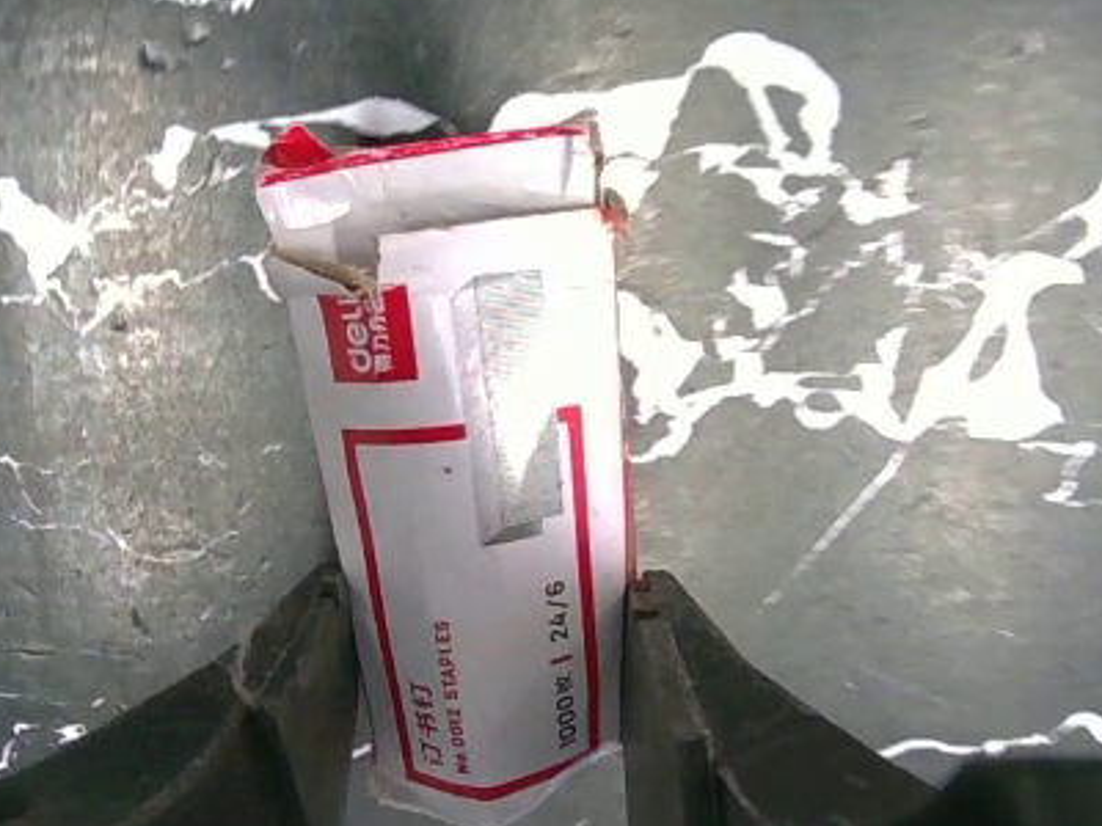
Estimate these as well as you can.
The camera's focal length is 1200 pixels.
The length of the box is about 74 mm.
In reality, the box is 32 mm wide.
